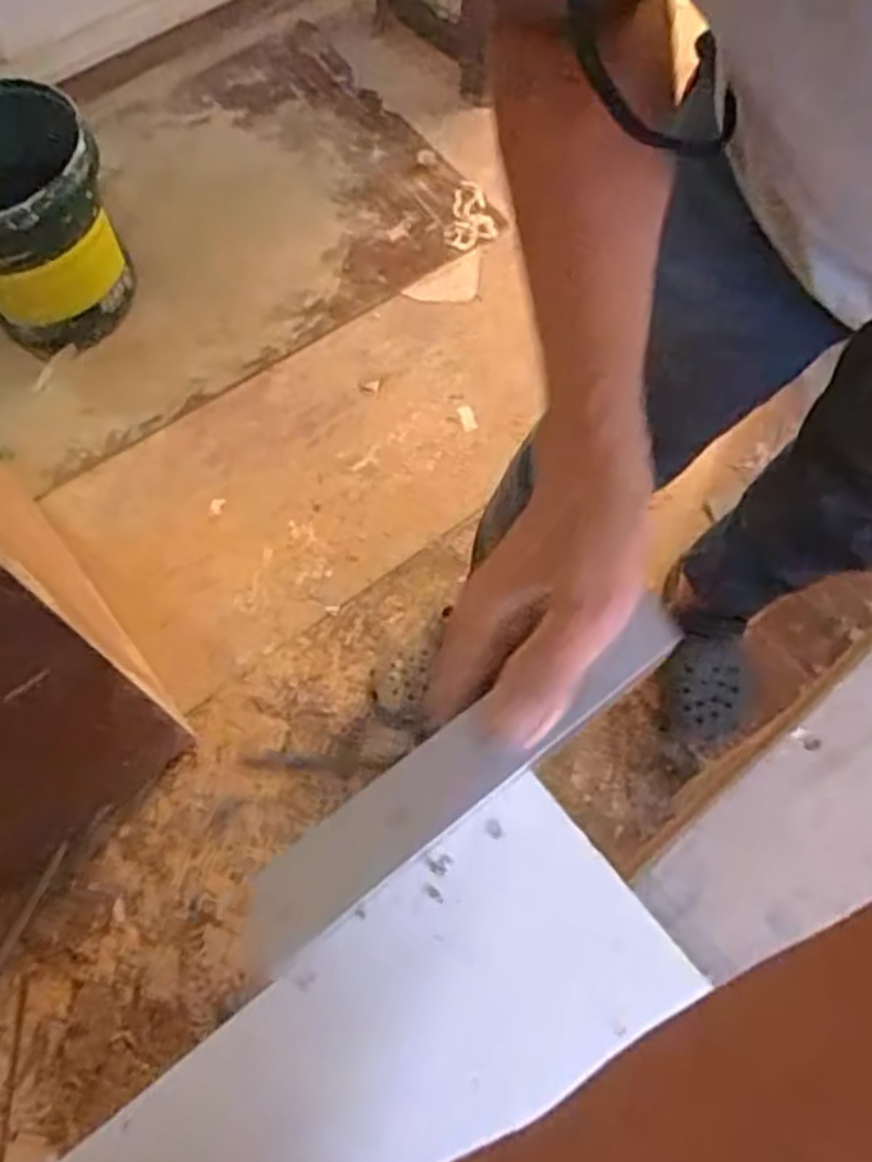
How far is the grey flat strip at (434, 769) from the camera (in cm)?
33.9
